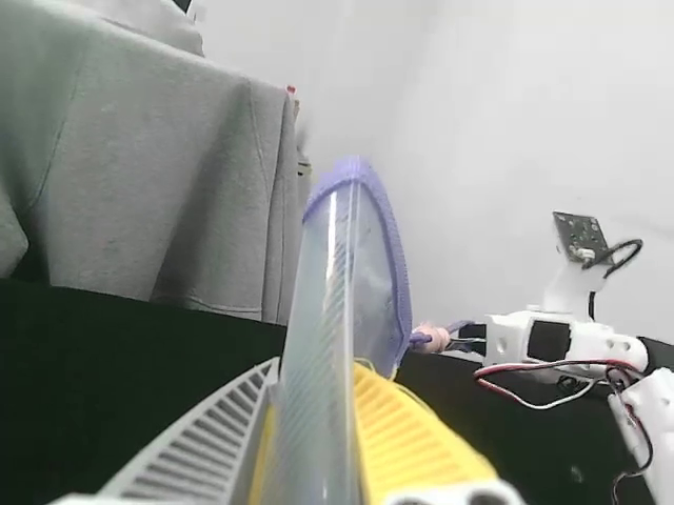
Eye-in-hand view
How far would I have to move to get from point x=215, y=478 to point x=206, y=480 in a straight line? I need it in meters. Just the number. 0.002
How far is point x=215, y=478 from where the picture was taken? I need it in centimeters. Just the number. 10.1
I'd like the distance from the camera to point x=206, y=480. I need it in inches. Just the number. 3.9
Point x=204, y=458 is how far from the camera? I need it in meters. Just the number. 0.106
